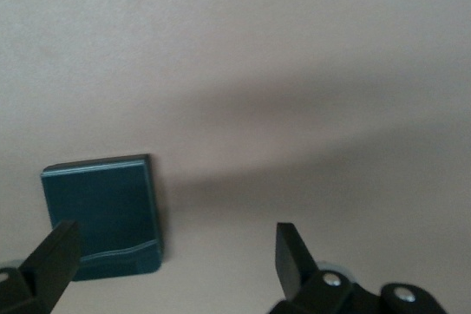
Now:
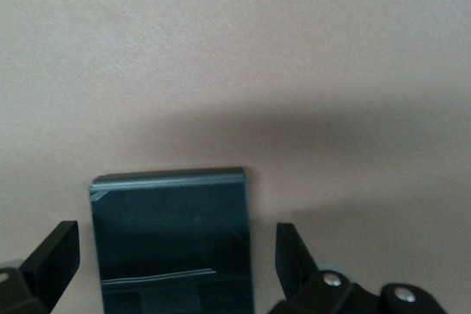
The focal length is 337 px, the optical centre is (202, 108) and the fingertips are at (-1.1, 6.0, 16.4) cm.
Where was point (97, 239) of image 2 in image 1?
[52, 218]
